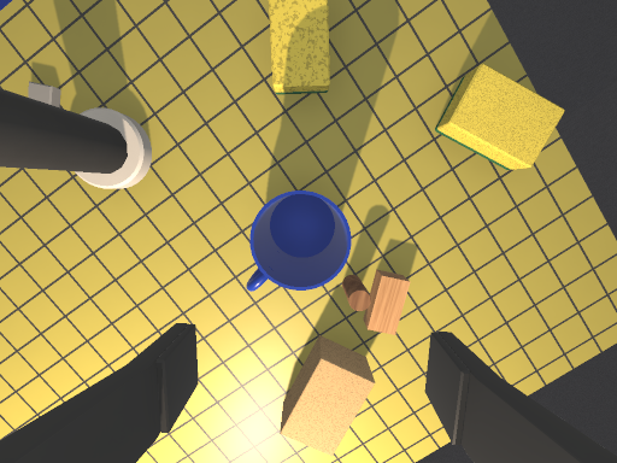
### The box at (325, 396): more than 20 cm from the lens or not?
Yes.

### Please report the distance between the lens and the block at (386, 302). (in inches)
Approx. 13.2 in.

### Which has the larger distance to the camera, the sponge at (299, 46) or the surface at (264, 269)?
The sponge at (299, 46).

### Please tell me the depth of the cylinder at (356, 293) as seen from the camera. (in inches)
Approx. 11.9 in.

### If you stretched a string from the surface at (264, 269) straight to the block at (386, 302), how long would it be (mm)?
Approx. 170 mm.

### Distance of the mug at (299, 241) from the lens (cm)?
Approx. 34.7 cm.

